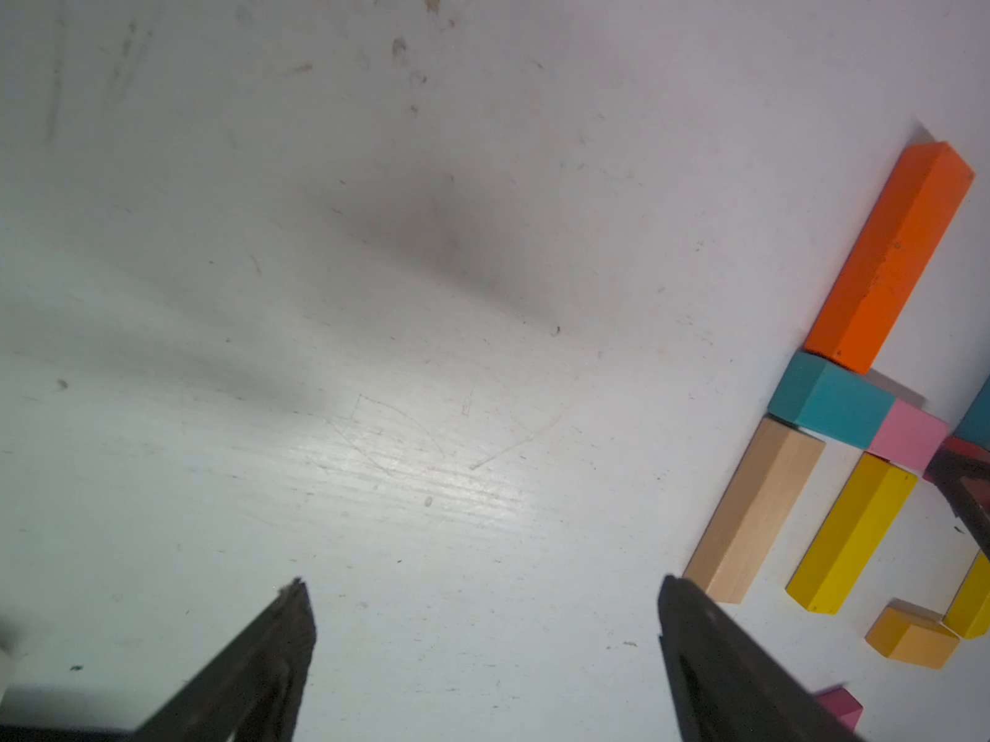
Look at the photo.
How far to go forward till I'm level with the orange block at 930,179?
0.116 m
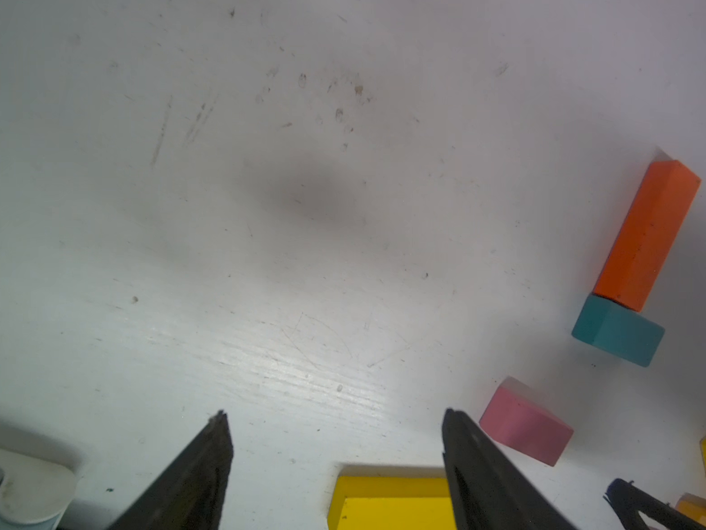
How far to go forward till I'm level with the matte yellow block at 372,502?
0.032 m
